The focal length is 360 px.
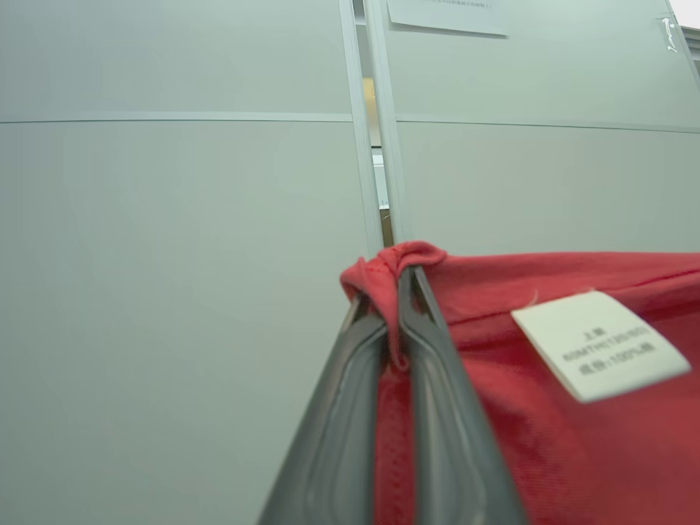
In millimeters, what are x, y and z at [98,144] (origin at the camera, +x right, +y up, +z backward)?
(-448, 212, -656)

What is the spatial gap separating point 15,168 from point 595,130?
1.185 meters

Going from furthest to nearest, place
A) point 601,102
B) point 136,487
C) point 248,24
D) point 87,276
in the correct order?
point 601,102, point 248,24, point 87,276, point 136,487

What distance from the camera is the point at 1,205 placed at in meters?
0.615

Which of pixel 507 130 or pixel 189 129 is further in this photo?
pixel 507 130

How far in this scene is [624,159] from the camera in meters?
0.788

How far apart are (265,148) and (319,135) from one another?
10.8cm

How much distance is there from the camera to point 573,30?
0.848 m

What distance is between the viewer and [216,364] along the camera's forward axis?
608 millimetres

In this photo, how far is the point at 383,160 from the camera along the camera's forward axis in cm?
72.2

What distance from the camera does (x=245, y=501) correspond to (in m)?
0.571

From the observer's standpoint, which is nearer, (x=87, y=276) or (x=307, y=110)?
(x=87, y=276)

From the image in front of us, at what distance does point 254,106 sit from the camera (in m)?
0.704

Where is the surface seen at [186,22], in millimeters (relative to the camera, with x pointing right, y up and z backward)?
(-331, 485, -721)

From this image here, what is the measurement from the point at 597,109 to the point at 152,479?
46.39 inches

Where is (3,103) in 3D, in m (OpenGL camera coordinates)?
(-0.618, 0.284, -0.648)

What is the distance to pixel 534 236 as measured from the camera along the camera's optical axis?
721mm

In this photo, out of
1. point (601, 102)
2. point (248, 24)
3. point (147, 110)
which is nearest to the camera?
point (147, 110)

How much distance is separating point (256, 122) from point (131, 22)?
0.322 metres

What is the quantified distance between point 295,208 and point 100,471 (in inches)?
20.10

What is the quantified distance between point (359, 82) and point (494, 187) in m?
0.361

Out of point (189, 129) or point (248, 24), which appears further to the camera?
point (248, 24)

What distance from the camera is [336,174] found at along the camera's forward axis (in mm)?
699
